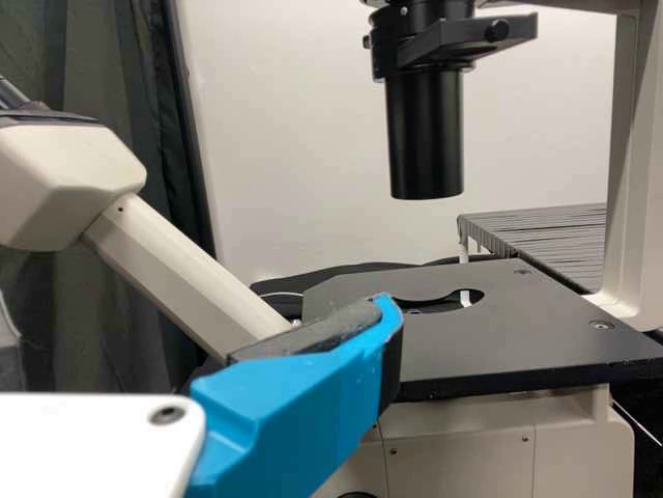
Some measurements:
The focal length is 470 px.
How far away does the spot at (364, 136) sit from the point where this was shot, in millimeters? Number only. 1028
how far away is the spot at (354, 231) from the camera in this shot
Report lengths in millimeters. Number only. 1079
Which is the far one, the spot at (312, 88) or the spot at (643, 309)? spot at (312, 88)
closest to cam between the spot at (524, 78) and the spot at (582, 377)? spot at (582, 377)
